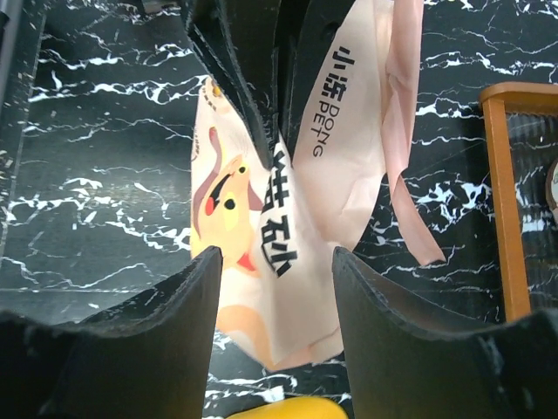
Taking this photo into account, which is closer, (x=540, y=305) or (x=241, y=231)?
(x=241, y=231)

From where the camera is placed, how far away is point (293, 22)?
13.0cm

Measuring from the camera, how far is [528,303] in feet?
1.007

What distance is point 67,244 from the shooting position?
321 mm

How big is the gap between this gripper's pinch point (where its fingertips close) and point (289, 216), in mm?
21

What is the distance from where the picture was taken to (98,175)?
338 millimetres

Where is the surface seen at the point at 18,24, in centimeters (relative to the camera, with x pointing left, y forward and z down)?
(29.2, 37.5, -20.9)

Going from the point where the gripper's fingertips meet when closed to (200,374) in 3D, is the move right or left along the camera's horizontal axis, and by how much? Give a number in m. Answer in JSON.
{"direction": "left", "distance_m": 0.024}

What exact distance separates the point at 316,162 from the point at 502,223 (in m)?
0.223

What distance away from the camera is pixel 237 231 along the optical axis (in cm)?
21.2

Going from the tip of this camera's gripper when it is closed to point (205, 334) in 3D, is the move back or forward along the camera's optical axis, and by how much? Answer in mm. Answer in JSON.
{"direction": "back", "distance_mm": 34}

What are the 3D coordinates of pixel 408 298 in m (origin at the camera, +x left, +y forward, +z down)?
(-0.034, 0.091, 0.023)

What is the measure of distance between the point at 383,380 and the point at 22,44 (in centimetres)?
47.9

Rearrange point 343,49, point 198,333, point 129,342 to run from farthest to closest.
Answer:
point 343,49 → point 198,333 → point 129,342

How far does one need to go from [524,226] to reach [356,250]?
179 millimetres

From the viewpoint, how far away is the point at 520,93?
0.342m

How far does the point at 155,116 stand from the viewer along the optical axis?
14.04 inches

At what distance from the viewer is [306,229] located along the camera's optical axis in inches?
6.26

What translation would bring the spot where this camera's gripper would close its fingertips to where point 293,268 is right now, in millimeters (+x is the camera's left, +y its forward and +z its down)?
(-7, 5, 6)

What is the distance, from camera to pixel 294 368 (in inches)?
12.02

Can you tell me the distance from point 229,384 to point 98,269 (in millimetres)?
160

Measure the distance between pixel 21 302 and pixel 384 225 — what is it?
1.140 feet

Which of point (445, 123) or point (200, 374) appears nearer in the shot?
point (200, 374)

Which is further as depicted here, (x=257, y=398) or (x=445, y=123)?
(x=445, y=123)

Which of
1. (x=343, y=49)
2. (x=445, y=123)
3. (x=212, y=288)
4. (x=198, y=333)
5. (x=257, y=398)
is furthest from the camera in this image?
(x=445, y=123)

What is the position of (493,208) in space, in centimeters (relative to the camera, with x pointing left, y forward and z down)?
(-22.0, 35.2, -0.5)

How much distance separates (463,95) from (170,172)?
333 millimetres
